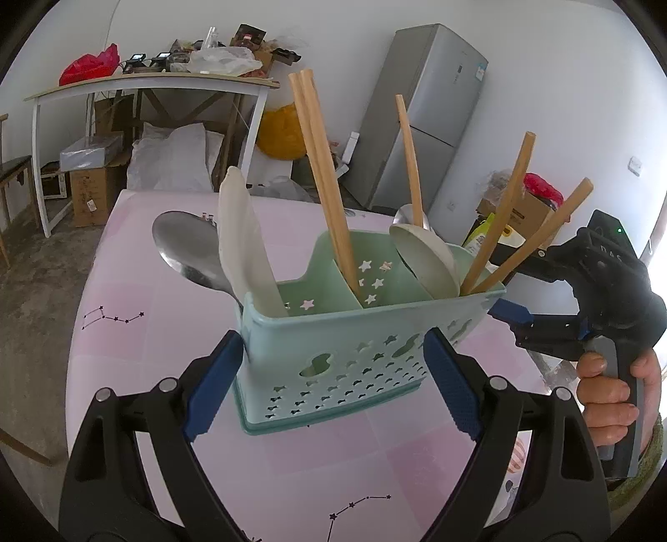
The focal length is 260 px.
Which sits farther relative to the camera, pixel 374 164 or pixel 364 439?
pixel 374 164

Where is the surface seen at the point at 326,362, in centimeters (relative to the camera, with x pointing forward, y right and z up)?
(12.2, -0.4, -4.9)

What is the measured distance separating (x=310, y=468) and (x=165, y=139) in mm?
1474

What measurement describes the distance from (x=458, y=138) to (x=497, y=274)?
6.955 ft

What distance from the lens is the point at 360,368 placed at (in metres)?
0.144

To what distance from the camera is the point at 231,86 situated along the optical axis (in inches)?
25.24

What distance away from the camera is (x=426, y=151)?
1.738 metres

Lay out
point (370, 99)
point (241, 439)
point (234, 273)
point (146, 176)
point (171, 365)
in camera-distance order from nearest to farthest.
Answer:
1. point (234, 273)
2. point (241, 439)
3. point (171, 365)
4. point (146, 176)
5. point (370, 99)

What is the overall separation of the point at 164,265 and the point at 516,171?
0.340 m

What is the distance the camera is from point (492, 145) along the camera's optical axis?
60.46 inches

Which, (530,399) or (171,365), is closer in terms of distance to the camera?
(530,399)

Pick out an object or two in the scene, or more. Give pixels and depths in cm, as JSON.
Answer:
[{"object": "counter", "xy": [138, 334], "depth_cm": 18.3}, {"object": "caddy", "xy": [334, 359], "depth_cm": 12.2}]

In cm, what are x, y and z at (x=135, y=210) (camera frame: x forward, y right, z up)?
(32.6, -33.4, 9.2)

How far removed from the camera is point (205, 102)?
4.233 ft

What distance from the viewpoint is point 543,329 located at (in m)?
0.159

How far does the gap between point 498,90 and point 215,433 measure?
241.7cm

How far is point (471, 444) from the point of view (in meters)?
0.192

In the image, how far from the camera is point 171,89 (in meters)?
1.232
